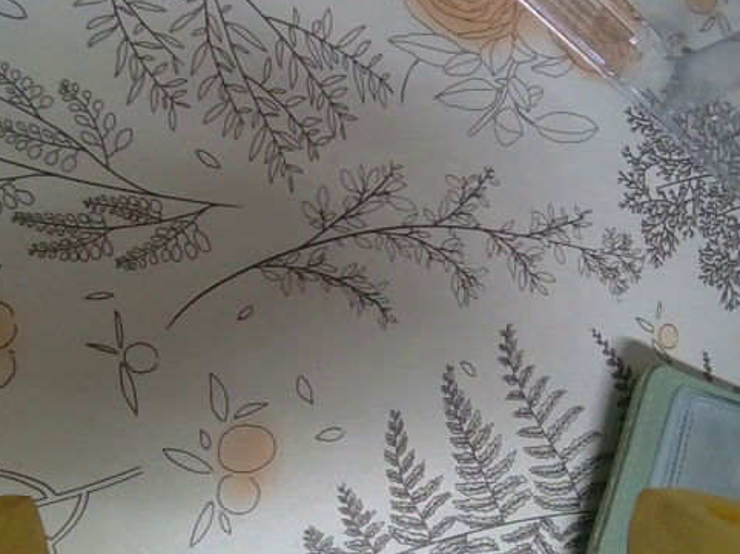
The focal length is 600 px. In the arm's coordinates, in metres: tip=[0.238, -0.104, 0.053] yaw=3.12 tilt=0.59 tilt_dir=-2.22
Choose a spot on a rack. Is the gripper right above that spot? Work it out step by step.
Rack: at (660, 8)
Spot straight below the gripper: (268, 457)
Error right in the image ≈ 0.115 m
Error up in the image ≈ 0.119 m
Image right, in the arm's axes = (cos(yaw), sin(yaw)) = (cos(3.12), sin(3.12)) = (-1.000, 0.022)
Image up, in the arm's axes = (-sin(yaw), cos(yaw)) = (-0.022, -1.000)
Move = error right × image right + error up × image up = 0.115 × (-1.000, 0.022) + 0.119 × (-0.022, -1.000) = (-0.118, -0.116) m
Goal = tip + move = (0.238, -0.104) + (-0.118, -0.116) = (0.120, -0.220) m
Length of the move = √((-0.118)² + (-0.116)²) = 0.165 m
Lined up (within 0.02 m)? 0.165 ≥ 0.02, so no
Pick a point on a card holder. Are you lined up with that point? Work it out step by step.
Card holder: at (731, 444)
Spot straight below the gripper: (268, 457)
Error right in the image ≈ 0.132 m
Error up in the image ≈ -0.006 m, ignoring height (the point only appears above the landing spot because of the viewpoint)
Image right, in the arm's axes = (cos(yaw), sin(yaw)) = (cos(3.12), sin(3.12)) = (-1.000, 0.022)
Image up, in the arm's axes = (-sin(yaw), cos(yaw)) = (-0.022, -1.000)
Move = error right × image right + error up × image up = 0.132 × (-1.000, 0.022) + (-0.006) × (-0.022, -1.000) = (-0.132, 0.009) m
Goal = tip + move = (0.238, -0.104) + (-0.132, 0.009) = (0.106, -0.095) m
Length of the move = √((-0.132)² + 0.009²) = 0.132 m
Lined up (within 0.02 m)? 0.132 ≥ 0.02, so no
